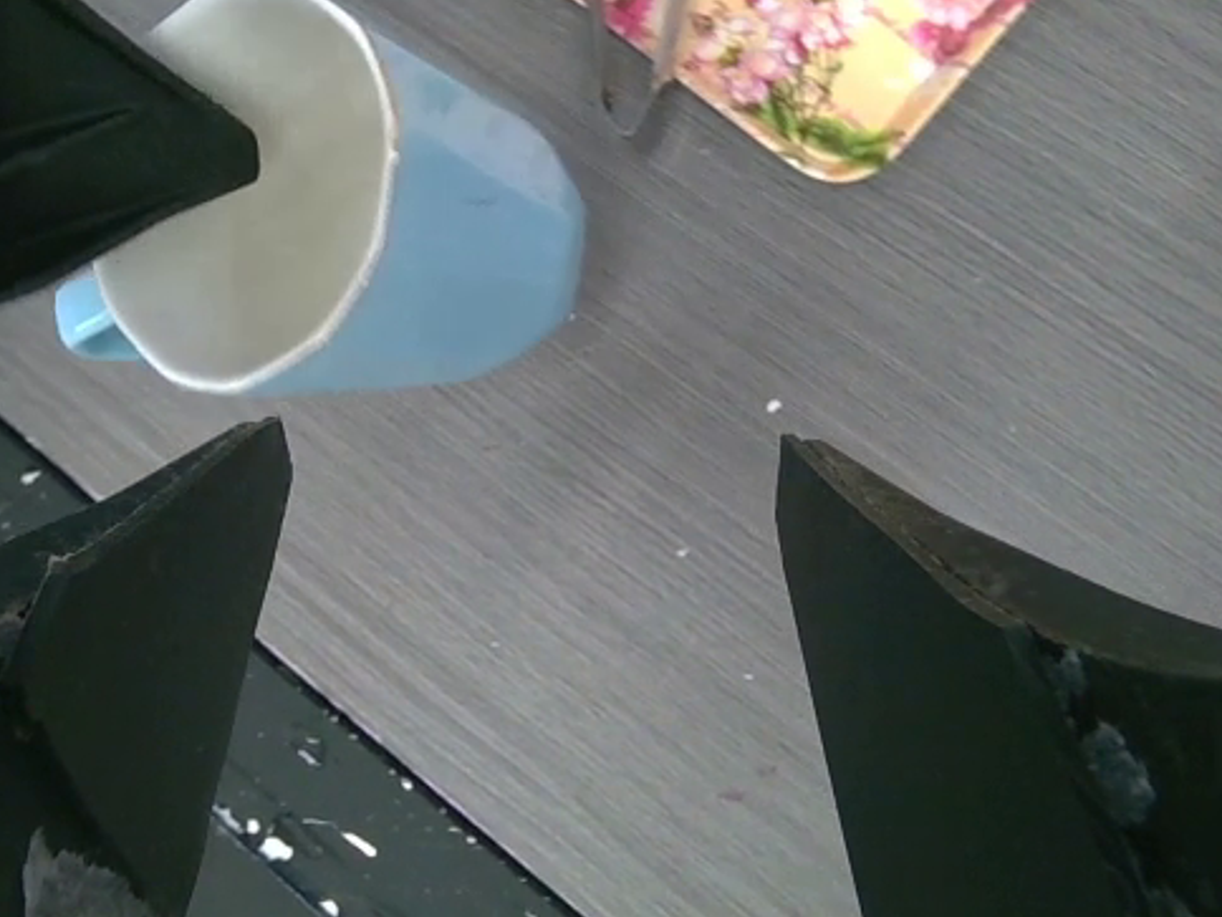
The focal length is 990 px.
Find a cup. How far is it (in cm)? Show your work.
Position in the image: (402, 241)
Edges: (280, 394), (407, 50)
Size in pixels = sqrt((407 - 280)**2 + (394 - 50)**2) = 367 px
Actual size ~ 7.2 cm
Depth = focal length * actual size / size in pixels = 990 * 7.2 / 367 = 19.4 cm
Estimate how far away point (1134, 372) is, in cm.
33.6
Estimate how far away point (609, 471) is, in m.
0.363
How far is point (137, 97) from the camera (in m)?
0.198
